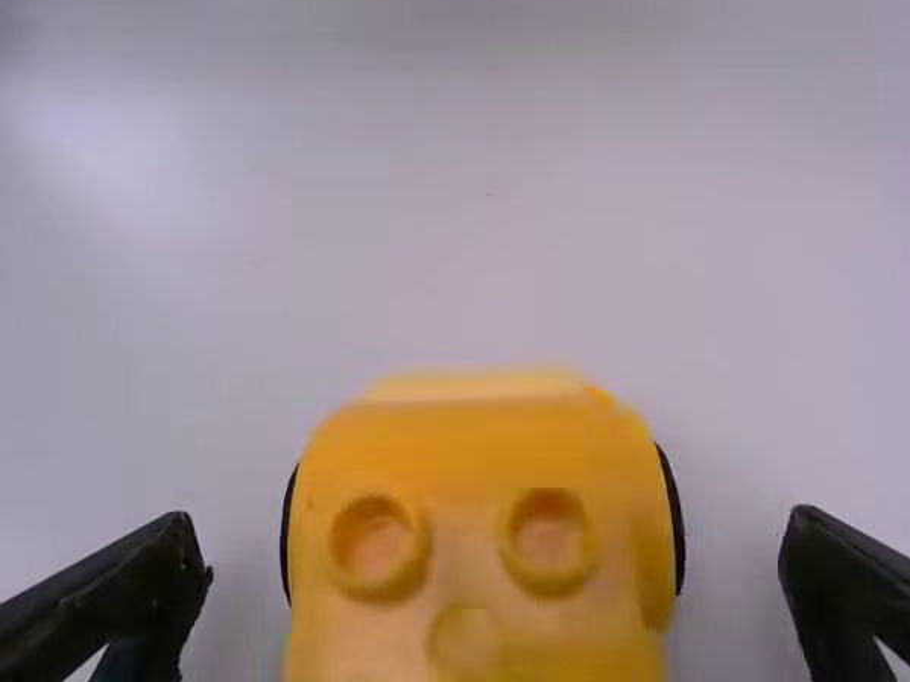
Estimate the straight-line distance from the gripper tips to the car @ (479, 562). The distance separating the car @ (479, 562) from the fingertips is 0.8 inches.
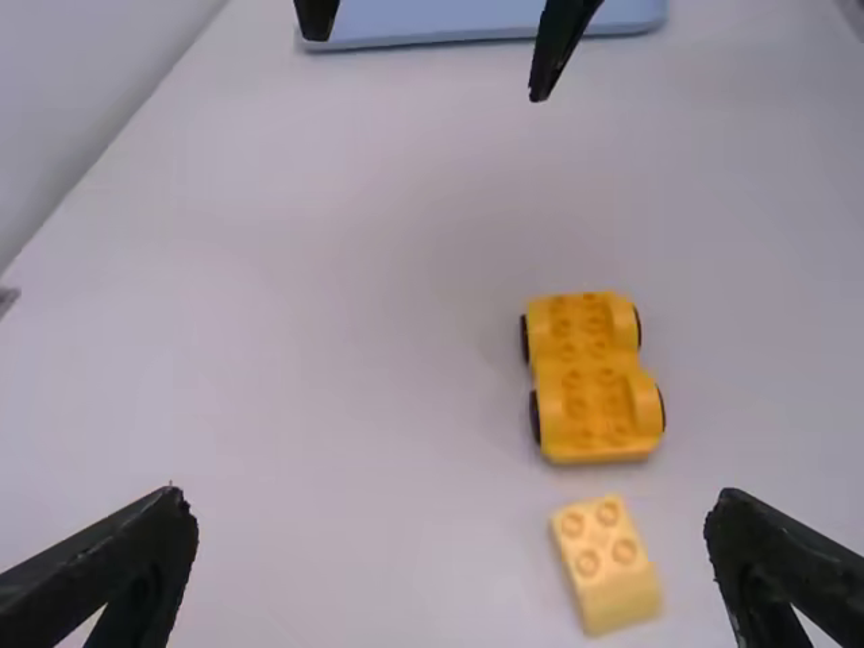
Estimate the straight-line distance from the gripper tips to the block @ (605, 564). The distance separating the block @ (605, 564) from the fingertips is 5.7 inches.
